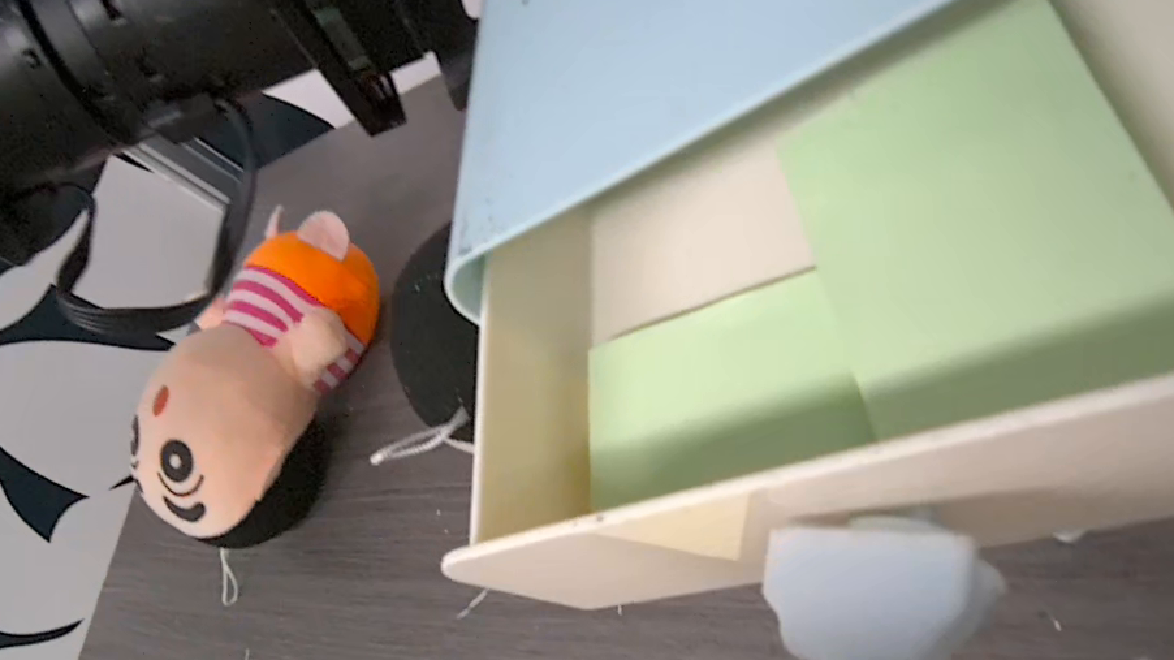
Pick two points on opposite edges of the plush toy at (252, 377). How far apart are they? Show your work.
Real size ~ 17.7 cm
Edges: (196, 537), (310, 217)
Apparent size = sqrt((310 - 196)**2 + (537 - 217)**2) = 340 px
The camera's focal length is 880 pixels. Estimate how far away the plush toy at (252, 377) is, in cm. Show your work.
Distance from the camera = focal length * real size / apparent size = 880 * 17.7 / 340 = 45.8 cm
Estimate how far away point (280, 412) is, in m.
0.466
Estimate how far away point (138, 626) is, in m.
0.625
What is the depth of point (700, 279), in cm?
21.2
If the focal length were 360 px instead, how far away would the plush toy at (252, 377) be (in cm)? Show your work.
Distance from the camera = focal length * real size / apparent size = 360 * 17.7 / 340 = 18.7 cm
